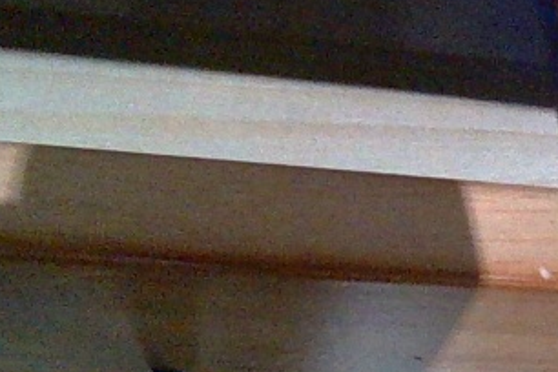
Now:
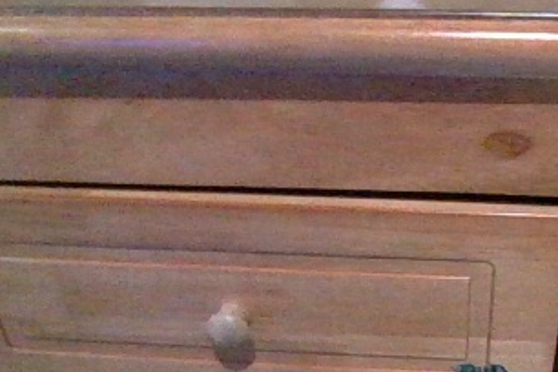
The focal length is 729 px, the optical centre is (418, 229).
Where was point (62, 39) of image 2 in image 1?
out of view
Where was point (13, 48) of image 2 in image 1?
out of view
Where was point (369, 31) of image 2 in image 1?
out of view
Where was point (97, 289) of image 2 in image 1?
out of view
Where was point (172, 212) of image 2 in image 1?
out of view
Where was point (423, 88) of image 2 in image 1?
out of view
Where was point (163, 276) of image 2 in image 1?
out of view
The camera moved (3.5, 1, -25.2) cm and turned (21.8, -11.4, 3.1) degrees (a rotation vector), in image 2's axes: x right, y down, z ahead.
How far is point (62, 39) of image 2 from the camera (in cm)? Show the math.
Same point in image 1: out of view, so can't triangulate
Depth ≈ 34.5 cm
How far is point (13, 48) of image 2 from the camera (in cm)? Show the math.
Same point in image 1: out of view, so can't triangulate
Depth ≈ 35.2 cm
